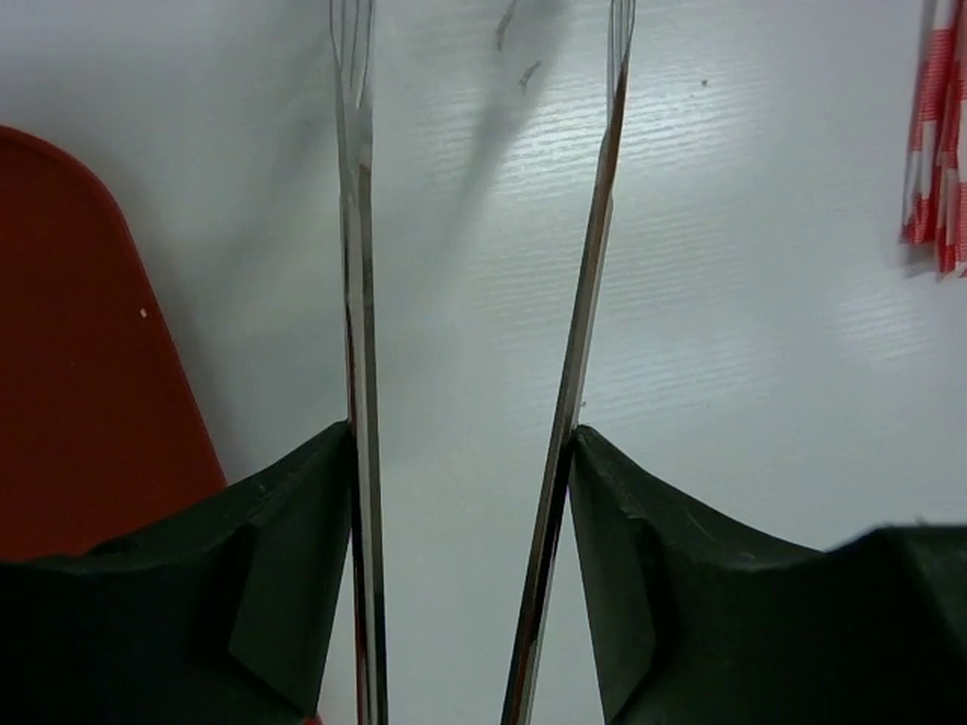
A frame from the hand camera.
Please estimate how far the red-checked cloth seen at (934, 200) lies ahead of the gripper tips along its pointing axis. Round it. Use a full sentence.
The along-axis distance from the fingertips to the red-checked cloth seen at (934, 200) works out to 13 cm.
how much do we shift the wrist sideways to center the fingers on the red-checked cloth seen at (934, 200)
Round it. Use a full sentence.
Compared with the fingertips, the red-checked cloth seen at (934, 200) sits off to the side by 20 cm right.
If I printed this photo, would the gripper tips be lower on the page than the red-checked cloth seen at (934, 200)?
Yes.
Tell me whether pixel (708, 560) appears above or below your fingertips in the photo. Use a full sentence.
Pixel (708, 560) appears below the fingertips in the photo.
